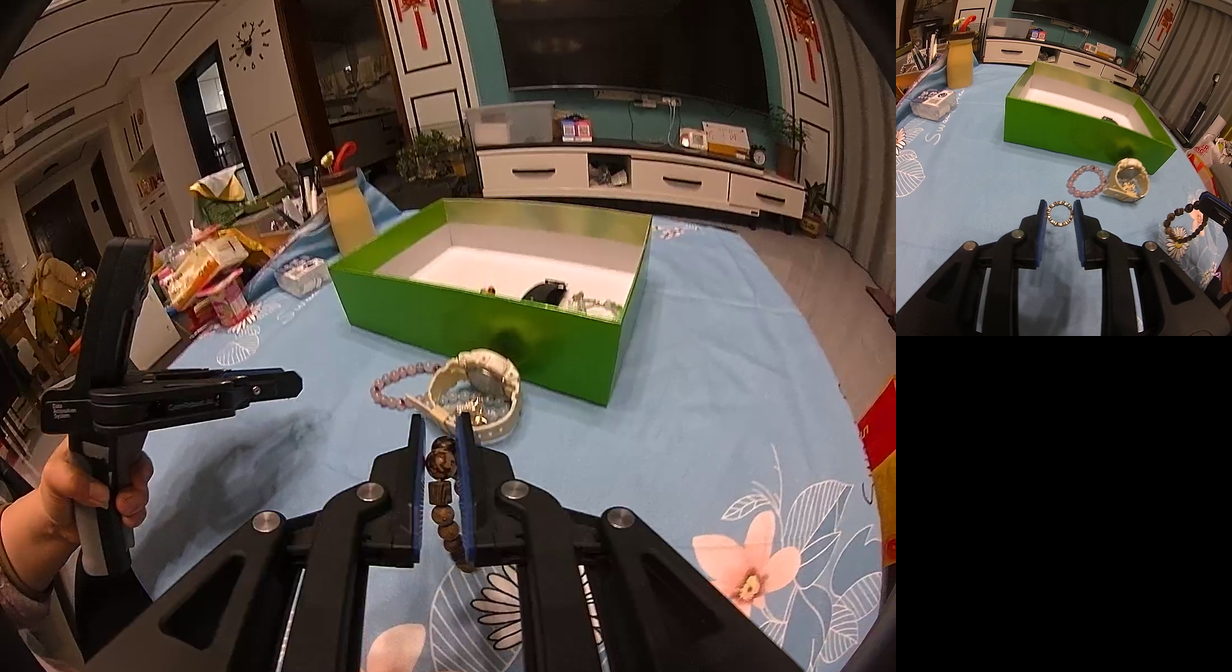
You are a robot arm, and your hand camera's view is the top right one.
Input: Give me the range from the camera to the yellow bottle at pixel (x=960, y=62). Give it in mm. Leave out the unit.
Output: 231
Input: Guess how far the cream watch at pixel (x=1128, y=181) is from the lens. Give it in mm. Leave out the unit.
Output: 225
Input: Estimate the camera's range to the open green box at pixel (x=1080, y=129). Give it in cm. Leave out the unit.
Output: 19.9
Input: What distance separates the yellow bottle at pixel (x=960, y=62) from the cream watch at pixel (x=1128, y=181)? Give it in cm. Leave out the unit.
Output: 40.6
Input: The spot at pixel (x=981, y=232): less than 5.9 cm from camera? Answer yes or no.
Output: No.
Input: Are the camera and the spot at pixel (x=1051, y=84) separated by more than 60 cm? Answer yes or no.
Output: No.
